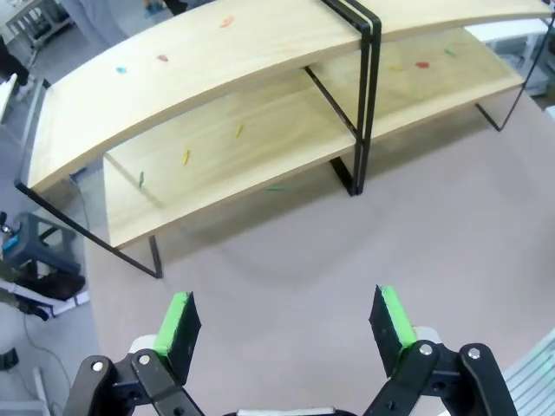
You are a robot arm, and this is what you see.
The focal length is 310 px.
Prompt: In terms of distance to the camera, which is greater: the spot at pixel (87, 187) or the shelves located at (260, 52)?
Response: The spot at pixel (87, 187).

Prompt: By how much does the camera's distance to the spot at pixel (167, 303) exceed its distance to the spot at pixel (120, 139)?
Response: About 26 cm.

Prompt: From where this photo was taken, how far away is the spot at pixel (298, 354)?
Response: About 48 cm.

